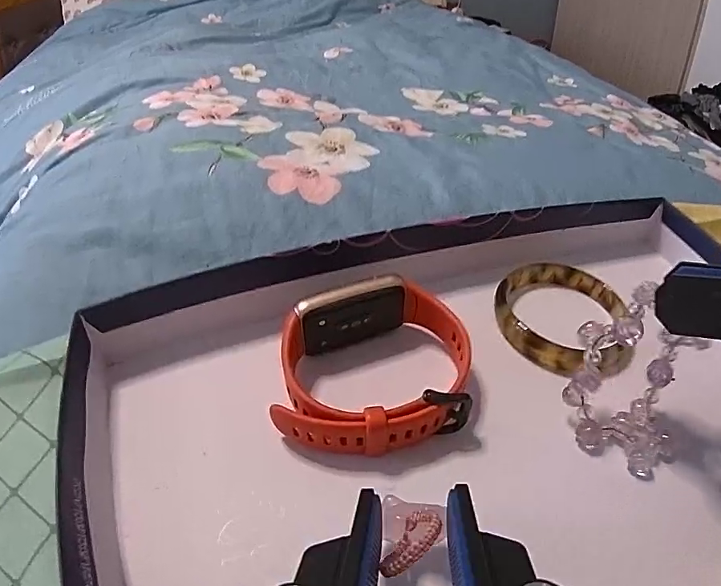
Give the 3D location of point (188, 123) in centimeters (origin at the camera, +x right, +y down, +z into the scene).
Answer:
(-18.9, -18.9, 49.6)

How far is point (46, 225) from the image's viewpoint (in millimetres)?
369

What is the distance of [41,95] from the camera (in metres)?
0.762

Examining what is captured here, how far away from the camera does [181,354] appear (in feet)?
0.613

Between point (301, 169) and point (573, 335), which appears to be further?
point (301, 169)

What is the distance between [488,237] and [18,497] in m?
0.222

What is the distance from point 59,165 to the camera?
1.516 feet

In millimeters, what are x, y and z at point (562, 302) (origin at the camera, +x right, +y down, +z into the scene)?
(91, 2, 212)

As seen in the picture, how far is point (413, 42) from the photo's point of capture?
1021 mm

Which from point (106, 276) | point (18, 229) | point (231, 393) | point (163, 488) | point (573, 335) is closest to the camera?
point (163, 488)

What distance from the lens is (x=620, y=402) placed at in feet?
0.547

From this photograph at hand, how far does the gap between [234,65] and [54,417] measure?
0.726 metres

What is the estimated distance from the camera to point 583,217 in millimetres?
231

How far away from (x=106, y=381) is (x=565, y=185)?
1.459 ft

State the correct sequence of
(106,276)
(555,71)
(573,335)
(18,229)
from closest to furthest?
(573,335), (106,276), (18,229), (555,71)

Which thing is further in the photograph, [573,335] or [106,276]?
[106,276]

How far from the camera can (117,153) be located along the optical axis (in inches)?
17.55

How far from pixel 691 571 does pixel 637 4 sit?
7.586ft

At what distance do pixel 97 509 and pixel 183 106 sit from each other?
532 millimetres

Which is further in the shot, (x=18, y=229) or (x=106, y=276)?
(x=18, y=229)

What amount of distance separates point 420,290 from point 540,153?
0.434 meters

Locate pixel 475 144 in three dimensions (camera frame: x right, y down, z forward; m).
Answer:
(0.126, -0.173, 0.540)

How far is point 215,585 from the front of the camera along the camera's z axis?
12.0cm
